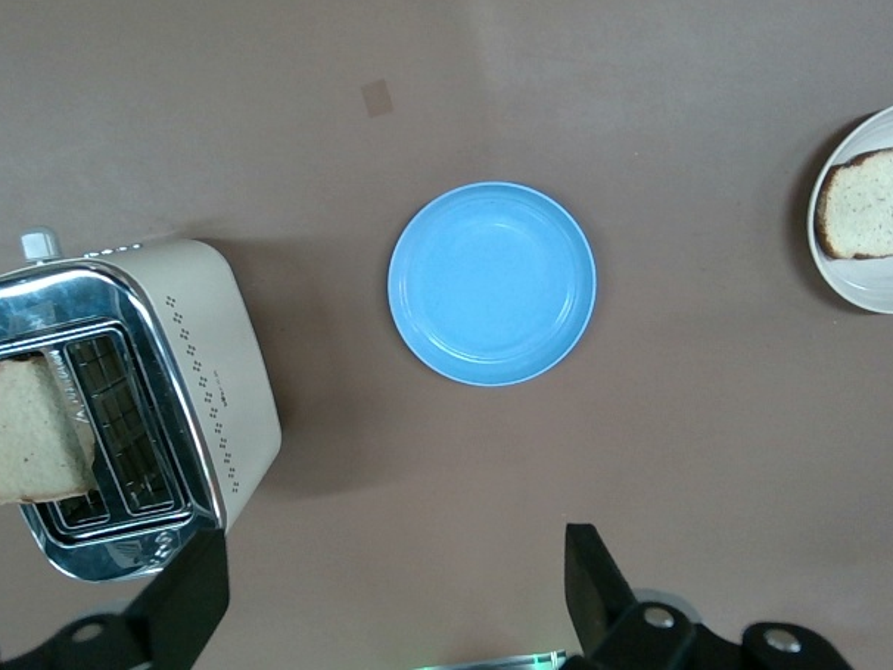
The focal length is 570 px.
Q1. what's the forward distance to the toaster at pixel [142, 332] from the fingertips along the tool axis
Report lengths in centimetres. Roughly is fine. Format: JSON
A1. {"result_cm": 24}

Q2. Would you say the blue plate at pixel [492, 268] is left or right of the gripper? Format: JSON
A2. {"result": "right"}

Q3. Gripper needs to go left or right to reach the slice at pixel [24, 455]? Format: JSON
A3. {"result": "left"}

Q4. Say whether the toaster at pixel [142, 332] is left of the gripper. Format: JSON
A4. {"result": true}

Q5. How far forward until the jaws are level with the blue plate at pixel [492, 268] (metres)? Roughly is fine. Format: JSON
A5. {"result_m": 0.40}

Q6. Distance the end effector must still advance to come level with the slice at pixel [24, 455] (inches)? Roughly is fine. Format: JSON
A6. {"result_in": 9}

